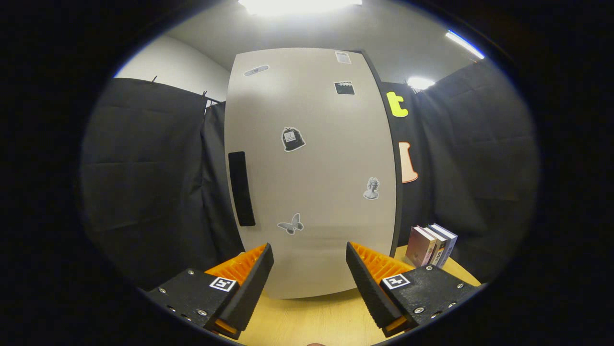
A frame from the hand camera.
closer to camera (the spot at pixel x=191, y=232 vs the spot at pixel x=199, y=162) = the spot at pixel x=191, y=232
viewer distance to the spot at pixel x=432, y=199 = 0.872 m
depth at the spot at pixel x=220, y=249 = 0.841 m
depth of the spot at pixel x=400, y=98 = 0.957 m
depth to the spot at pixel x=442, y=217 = 0.767 m
